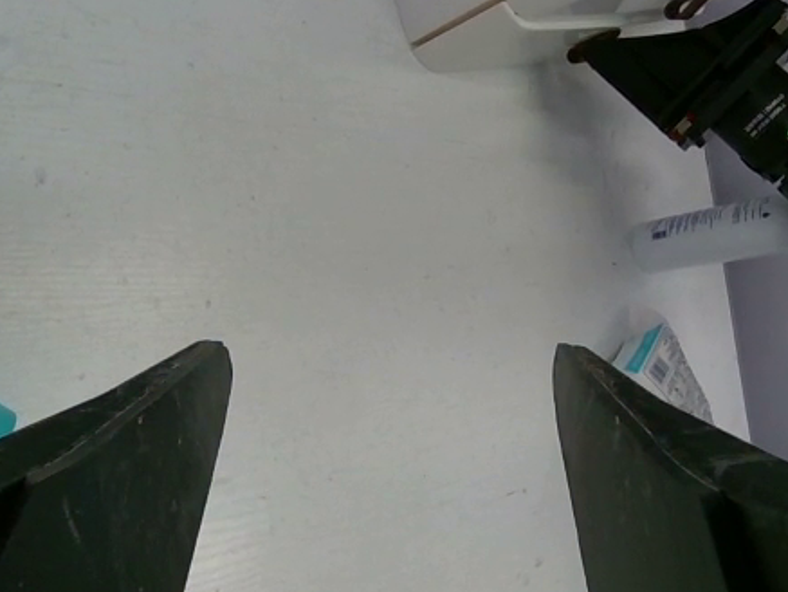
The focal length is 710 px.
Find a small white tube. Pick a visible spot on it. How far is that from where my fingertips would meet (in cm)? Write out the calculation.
Where the fingertips would meet: pixel (388, 359), depth ≈ 14.9 cm
Small white tube: pixel (765, 226), depth ≈ 50.7 cm
Forward = object depth - fingertip depth = 50.7 - 14.9 = 35.8 cm
Right of the fingertips ≈ 25.8 cm
Down from the fingertips ≈ -5.5 cm
Straight-line distance = √(forward² + right² + down²) = √(35.8² + 25.8² + (-5.5)²) = 44.5 cm
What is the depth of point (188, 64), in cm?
34.1
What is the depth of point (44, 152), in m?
0.293
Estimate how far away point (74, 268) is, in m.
0.295
